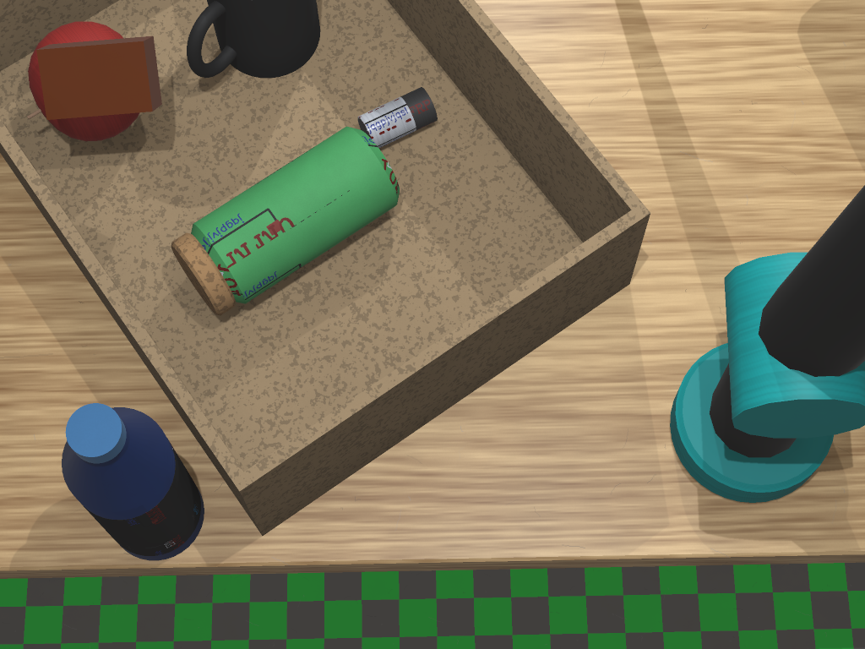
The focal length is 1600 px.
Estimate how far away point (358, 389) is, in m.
1.061
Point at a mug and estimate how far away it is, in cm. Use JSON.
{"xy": [256, 36], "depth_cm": 108.6}
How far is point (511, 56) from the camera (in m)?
1.013
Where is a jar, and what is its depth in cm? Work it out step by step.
Position in the image: (287, 220)
Edge pixels: (191, 282), (383, 156)
Size in pixels = sqrt((383 - 191)^2 + (282 - 156)^2) = 230 px
Real size ≈ 15.1 cm
Distance = focal length * real size / size in pixels = 1600 * 15.1 / 230 = 105.0 cm
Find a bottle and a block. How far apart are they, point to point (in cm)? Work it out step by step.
Bottle: pixel (132, 481), depth ≈ 88.5 cm
Block: pixel (100, 78), depth ≈ 102.0 cm
Offset across the image ≈ 24.9 cm
Depth offset = 102.0 - 88.5 = 13.5 cm
Distance = sqrt(offset across the image^2 + depth offset^2) = sqrt(24.9^2 + 13.5^2) = 28.3 cm
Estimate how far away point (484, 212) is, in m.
1.104
